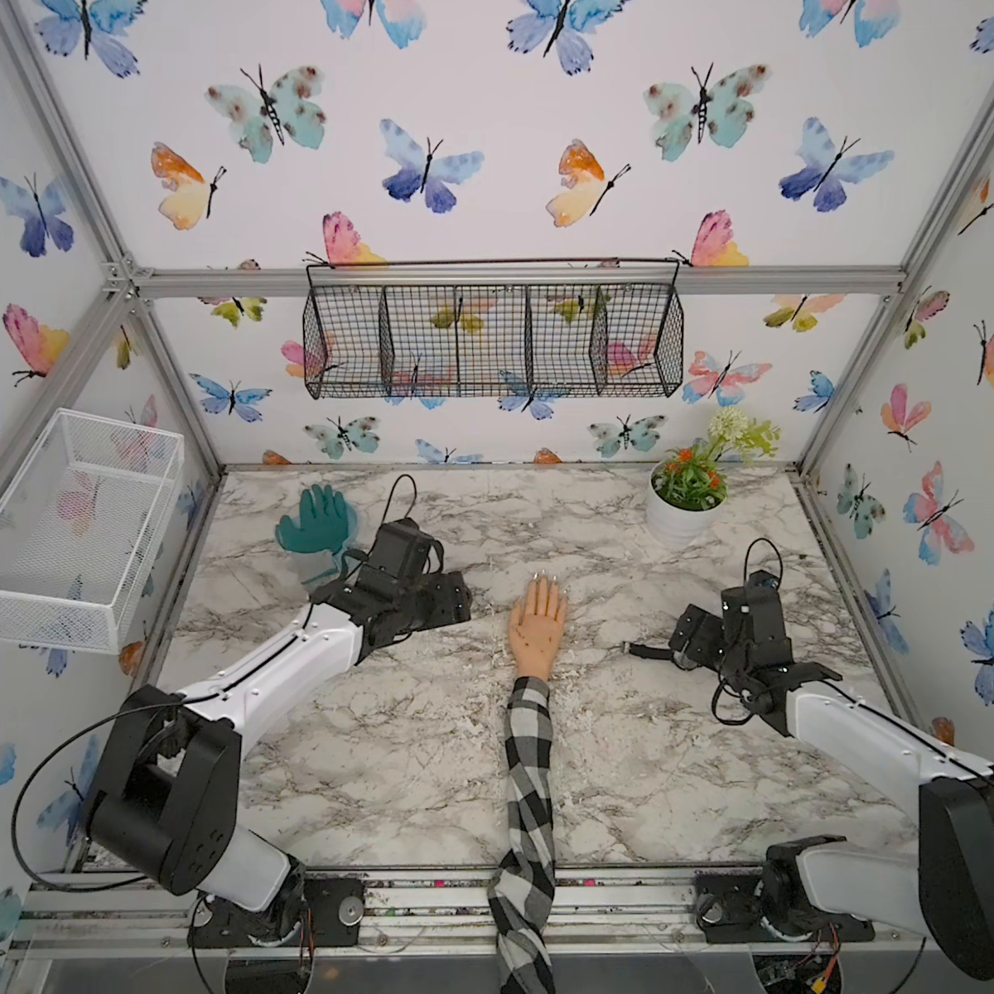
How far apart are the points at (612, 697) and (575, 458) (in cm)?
52.1
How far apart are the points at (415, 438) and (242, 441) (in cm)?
33.7
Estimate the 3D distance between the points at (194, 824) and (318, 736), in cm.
48.4
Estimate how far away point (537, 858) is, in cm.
75.5
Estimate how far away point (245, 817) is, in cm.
83.5
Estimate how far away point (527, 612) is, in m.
1.008
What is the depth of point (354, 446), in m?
1.243
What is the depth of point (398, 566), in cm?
68.1
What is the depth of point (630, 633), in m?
1.007
